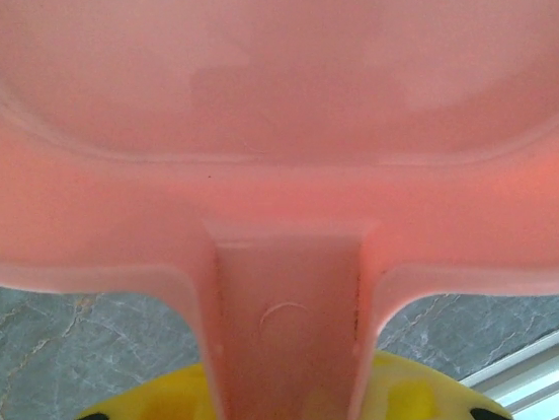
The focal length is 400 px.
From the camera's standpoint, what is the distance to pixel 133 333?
0.250 m

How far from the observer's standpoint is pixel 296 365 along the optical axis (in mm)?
68

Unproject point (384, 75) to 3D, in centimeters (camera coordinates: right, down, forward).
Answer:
(1.9, -2.5, 7.4)

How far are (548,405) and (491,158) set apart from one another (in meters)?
0.298

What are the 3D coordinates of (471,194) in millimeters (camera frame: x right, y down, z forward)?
(33, -3, 69)

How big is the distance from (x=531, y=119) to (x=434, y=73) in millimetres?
20

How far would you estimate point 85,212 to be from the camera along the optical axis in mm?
65

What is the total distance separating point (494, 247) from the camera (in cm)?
6.0

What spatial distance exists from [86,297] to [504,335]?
27.2 centimetres

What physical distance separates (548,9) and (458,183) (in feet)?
0.108

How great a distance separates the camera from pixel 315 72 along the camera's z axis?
7.4 centimetres

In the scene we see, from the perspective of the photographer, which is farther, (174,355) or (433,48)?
(174,355)

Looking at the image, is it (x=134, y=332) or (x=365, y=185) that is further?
(x=134, y=332)

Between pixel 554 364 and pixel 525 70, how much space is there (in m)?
0.280

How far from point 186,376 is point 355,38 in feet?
0.230

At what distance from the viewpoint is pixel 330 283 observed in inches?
2.44

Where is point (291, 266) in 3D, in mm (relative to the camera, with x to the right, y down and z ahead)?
(2, 9, 62)

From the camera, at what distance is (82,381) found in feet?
0.848

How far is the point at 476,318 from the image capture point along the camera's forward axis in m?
0.258

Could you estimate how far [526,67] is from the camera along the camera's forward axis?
0.234 ft

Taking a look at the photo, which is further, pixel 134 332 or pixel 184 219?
pixel 134 332
